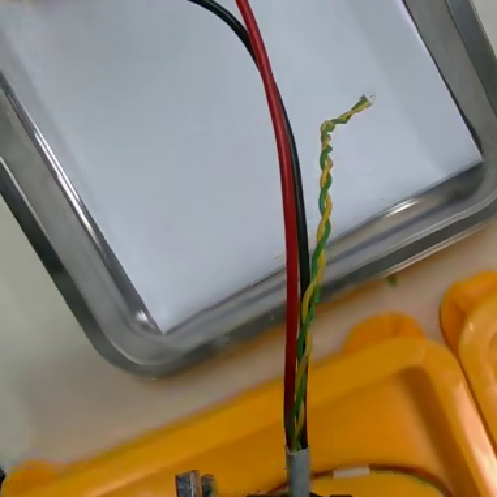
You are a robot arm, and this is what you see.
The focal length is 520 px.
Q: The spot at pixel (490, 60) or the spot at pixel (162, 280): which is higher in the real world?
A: spot at pixel (490, 60)
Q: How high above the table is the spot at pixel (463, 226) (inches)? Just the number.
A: 1.3
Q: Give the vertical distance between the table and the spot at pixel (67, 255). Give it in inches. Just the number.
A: 1.1
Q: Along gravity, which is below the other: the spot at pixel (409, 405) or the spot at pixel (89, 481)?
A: spot at pixel (409, 405)
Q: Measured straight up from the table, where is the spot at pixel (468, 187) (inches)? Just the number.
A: 0.6
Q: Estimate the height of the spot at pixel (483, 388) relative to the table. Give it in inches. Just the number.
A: 2.6
